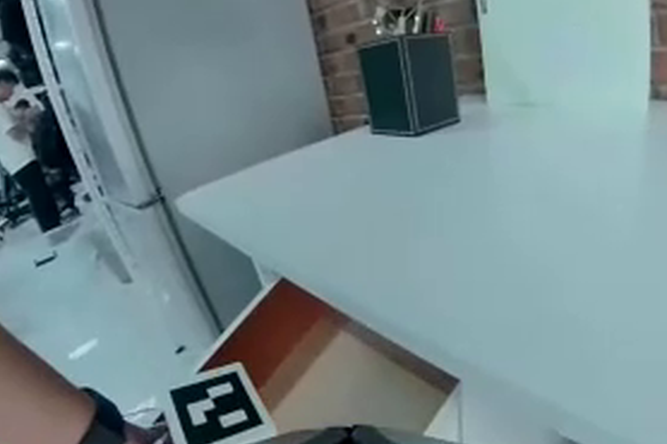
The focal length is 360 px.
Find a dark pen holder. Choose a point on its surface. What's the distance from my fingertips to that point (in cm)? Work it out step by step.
Where the fingertips would meet: pixel (343, 414), depth ≈ 10.7 cm
Dark pen holder: pixel (413, 80), depth ≈ 38.8 cm
Ahead = object depth - fingertip depth = 38.8 - 10.7 = 28.1 cm
Right of the fingertips ≈ 6.1 cm
Down from the fingertips ≈ -23.7 cm
Total distance = √(ahead² + right² + down²) = √(28.1² + 6.1² + (-23.7)²) = 37.3 cm
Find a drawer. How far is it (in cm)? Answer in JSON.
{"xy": [322, 363], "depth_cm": 45.1}
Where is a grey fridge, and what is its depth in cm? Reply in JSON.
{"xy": [164, 42], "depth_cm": 59.0}
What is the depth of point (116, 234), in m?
1.037
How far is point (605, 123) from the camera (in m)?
0.375
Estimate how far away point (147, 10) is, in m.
0.549
